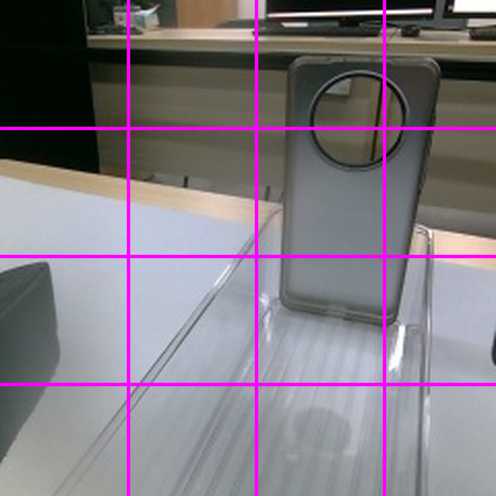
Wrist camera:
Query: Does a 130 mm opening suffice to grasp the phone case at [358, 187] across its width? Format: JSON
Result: {"result": true}
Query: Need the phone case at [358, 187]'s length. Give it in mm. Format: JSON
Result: {"result_mm": 163}
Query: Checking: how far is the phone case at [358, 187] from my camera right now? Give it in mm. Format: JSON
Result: {"result_mm": 266}
